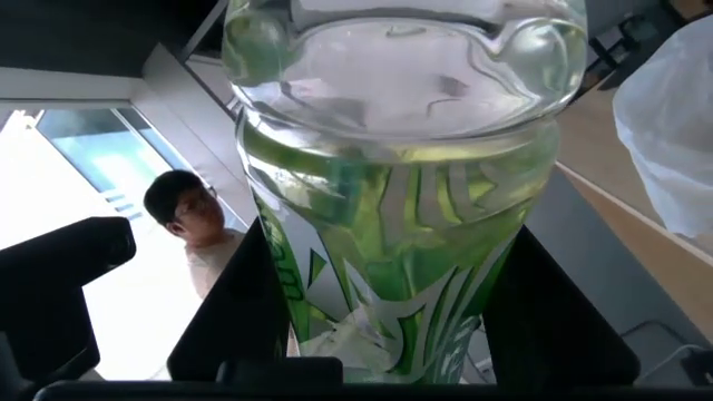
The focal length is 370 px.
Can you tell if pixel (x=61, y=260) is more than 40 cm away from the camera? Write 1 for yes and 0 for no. 0
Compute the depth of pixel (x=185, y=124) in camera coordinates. Approximately 203.5 cm.
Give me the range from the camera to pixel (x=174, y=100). Approximately 202.4 cm.
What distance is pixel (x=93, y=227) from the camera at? Approximately 19.0 cm.
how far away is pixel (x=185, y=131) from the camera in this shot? Approximately 204.7 cm.
